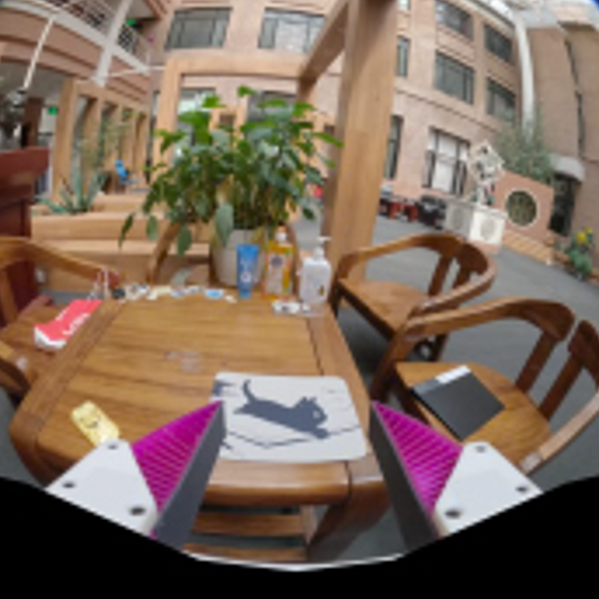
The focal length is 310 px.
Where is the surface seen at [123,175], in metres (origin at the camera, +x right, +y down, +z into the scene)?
(-3.686, -2.584, 5.227)

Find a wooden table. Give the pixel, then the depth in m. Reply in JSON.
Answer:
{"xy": [168, 360], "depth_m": 0.589}

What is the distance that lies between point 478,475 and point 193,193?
1.287 metres

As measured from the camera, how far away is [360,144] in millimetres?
1717

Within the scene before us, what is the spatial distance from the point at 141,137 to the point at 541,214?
35.870ft

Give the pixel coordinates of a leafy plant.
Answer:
(238, 165)

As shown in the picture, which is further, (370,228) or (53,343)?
(370,228)

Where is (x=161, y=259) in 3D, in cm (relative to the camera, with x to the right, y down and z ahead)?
(-60.6, -17.6, 124.3)

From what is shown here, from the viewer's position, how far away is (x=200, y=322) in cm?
74.8

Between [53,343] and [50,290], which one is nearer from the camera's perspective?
[53,343]

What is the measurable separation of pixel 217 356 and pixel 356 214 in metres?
1.565

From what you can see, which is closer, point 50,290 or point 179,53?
point 50,290

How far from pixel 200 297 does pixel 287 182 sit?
56.4 centimetres

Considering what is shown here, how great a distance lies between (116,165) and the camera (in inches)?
202.08

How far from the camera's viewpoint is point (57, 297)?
1799mm

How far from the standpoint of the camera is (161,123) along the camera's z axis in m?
4.006

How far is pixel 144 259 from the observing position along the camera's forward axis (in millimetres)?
1802

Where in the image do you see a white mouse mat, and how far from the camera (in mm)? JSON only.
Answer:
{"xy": [283, 416], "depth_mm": 499}

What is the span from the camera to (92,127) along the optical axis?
4420 millimetres

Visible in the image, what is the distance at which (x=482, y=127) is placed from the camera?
6.522 m
